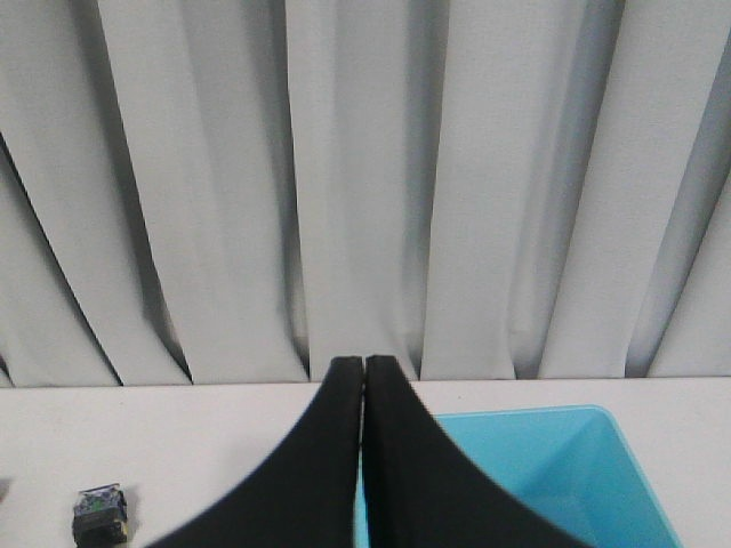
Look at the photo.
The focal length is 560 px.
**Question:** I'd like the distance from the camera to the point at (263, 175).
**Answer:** The point at (263, 175) sits about 45.4 cm away.

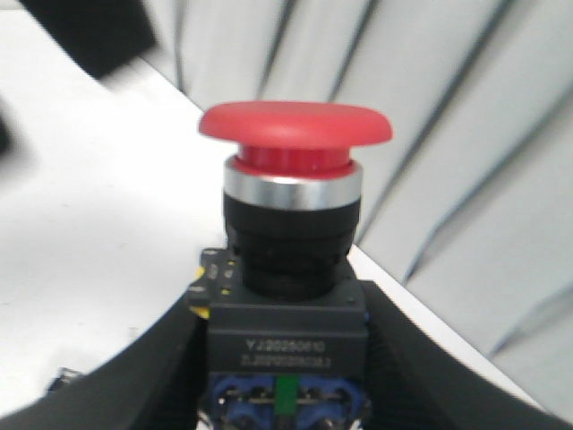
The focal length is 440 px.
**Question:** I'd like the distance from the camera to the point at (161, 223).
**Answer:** The point at (161, 223) sits about 48.0 cm away.

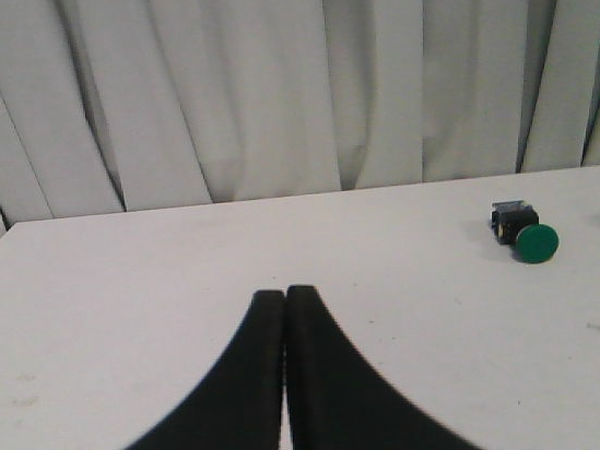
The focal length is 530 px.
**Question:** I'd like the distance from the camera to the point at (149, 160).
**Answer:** The point at (149, 160) sits about 64.3 cm away.

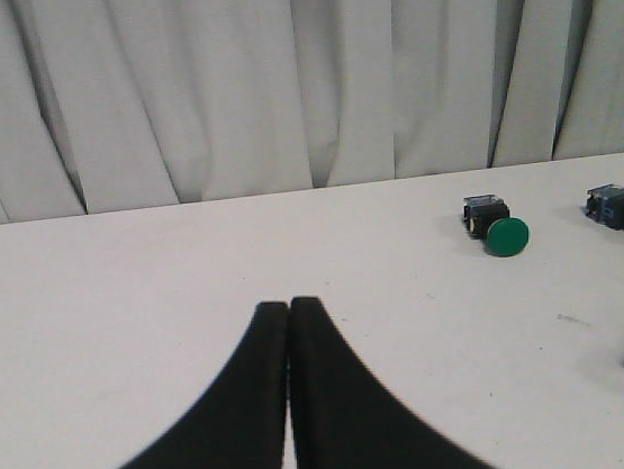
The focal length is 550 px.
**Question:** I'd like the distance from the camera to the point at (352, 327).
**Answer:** The point at (352, 327) sits about 44.5 cm away.

